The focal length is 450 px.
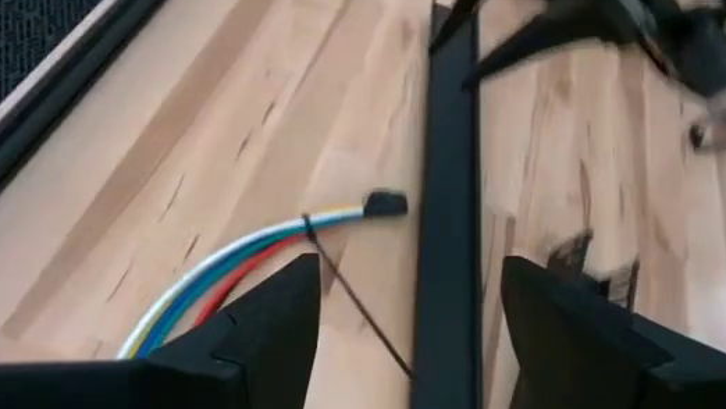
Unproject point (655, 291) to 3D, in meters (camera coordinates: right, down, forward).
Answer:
(0.260, 0.077, 0.390)

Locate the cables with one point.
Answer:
[228, 274]

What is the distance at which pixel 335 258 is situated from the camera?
337mm

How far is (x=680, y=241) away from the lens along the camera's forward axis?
1.389ft

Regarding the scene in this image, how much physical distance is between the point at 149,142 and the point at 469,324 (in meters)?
0.279

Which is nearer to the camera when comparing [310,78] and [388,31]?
[310,78]

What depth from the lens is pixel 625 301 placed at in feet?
1.090

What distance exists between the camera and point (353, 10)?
465 millimetres

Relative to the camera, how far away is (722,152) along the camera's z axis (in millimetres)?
499

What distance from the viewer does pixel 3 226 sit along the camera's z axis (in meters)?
0.296

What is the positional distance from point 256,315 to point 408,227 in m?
0.294

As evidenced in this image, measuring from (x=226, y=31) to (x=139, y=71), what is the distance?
8.6cm

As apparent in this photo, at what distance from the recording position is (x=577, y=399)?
0.074 metres

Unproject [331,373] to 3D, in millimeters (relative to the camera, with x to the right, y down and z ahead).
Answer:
(-21, 112, 300)

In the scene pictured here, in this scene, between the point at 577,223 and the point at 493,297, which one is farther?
the point at 577,223

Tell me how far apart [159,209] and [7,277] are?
0.313ft

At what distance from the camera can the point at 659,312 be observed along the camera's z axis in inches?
15.00

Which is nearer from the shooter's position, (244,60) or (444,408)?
(444,408)
